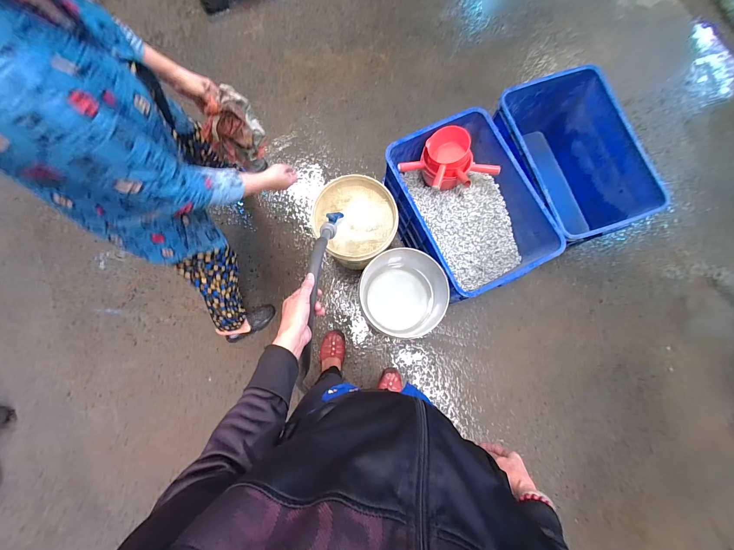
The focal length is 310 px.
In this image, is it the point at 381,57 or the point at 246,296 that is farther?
the point at 381,57

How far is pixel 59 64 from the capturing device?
37.7 cm

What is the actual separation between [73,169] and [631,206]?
154.5 centimetres

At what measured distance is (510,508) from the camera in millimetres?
251

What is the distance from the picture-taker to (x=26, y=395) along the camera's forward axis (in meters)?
1.34

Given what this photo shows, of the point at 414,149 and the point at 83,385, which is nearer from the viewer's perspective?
the point at 414,149

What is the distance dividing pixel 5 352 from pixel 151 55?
1.52m

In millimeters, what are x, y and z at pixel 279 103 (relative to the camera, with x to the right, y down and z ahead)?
(-456, -896, 1620)

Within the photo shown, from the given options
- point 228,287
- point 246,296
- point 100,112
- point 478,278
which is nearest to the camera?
point 100,112

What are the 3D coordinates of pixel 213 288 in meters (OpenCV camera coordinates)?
(-0.526, 0.047, 1.062)

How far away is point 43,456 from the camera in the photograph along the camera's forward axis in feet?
4.35

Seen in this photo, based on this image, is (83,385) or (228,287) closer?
(228,287)

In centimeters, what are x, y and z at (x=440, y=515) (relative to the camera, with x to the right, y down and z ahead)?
(5.4, 17.7, 22.8)

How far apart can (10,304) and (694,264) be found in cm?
307.2

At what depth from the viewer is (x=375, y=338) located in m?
1.36

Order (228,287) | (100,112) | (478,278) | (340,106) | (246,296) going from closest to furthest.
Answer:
(100,112)
(228,287)
(478,278)
(246,296)
(340,106)

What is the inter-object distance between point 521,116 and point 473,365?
1110mm

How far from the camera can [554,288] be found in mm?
1389

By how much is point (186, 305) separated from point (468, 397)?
52.27 inches

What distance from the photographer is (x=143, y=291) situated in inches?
56.66

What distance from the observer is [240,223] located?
4.891 ft

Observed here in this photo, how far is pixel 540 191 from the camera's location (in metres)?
1.07

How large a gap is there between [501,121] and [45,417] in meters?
2.25
